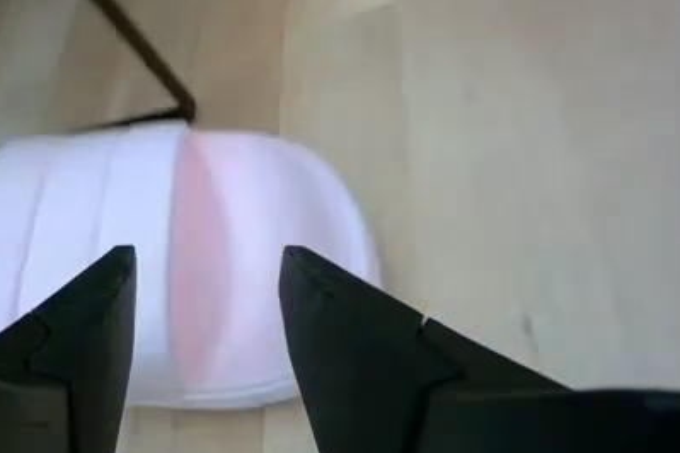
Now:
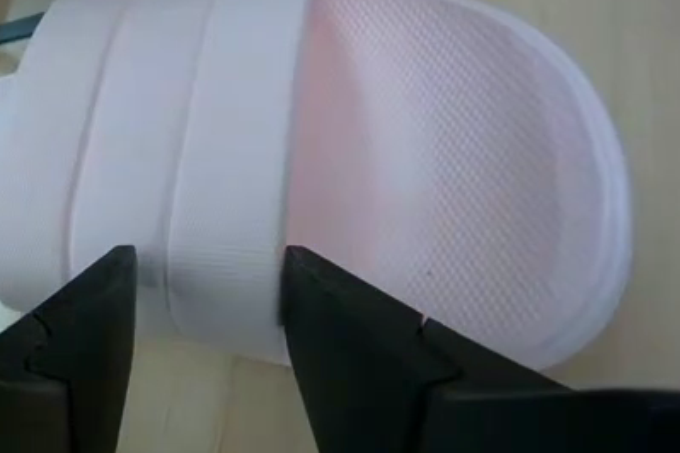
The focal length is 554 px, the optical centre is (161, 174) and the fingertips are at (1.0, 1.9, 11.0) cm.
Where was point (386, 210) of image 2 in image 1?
[241, 287]
